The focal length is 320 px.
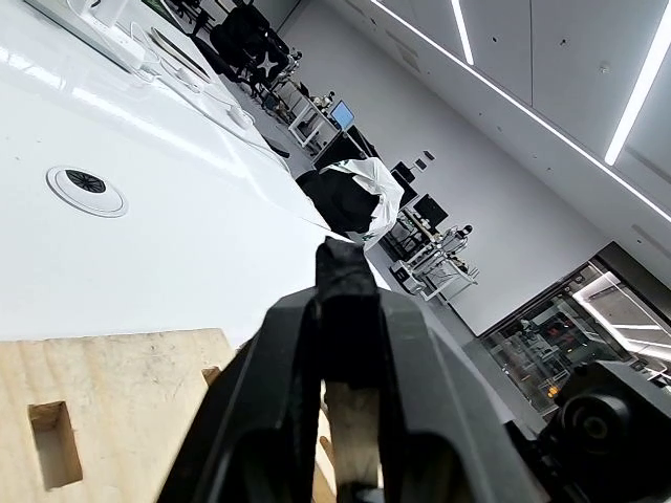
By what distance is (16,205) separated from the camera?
0.696 ft

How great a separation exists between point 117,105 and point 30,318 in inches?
14.25

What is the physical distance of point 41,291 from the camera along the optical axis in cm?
18.8

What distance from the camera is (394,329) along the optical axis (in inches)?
2.74

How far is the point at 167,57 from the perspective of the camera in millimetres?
735

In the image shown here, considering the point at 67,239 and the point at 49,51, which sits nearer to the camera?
the point at 67,239

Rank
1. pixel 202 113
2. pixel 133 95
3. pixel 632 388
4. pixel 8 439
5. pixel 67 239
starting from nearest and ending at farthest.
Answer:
pixel 8 439
pixel 632 388
pixel 67 239
pixel 133 95
pixel 202 113

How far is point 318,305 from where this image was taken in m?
0.074

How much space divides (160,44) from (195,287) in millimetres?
800

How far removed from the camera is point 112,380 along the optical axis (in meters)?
0.160

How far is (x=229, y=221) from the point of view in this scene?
1.371 ft

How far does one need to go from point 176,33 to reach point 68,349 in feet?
4.008

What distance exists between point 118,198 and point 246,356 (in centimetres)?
30.3

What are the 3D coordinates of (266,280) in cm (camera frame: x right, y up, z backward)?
(-9.2, -0.8, -38.5)

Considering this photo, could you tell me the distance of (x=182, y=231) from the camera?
1.078 ft

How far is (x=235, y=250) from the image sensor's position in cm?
37.9

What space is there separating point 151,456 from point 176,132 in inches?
19.24

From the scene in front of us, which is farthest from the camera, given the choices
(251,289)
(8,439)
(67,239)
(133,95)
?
(133,95)

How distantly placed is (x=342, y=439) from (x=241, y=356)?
0.037 m

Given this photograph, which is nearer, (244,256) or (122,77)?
(244,256)

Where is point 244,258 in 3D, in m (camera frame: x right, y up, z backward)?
(-0.118, 0.019, -0.382)

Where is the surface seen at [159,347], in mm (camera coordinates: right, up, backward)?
(-110, -44, -192)

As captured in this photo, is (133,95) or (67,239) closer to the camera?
(67,239)
